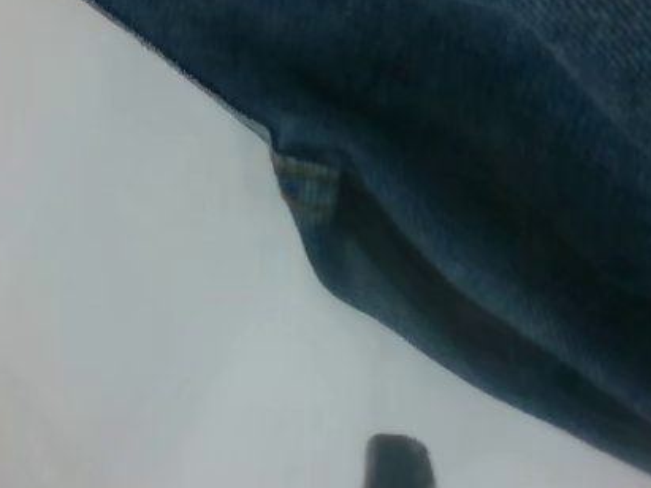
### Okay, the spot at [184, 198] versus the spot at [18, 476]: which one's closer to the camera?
The spot at [184, 198].

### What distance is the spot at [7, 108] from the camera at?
304 millimeters.

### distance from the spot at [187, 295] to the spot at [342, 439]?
62 millimeters.

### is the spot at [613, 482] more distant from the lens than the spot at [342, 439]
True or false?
False.

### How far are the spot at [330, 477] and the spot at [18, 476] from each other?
132 millimeters.

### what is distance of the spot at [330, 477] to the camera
257 millimeters.

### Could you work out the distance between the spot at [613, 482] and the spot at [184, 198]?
135 millimeters.

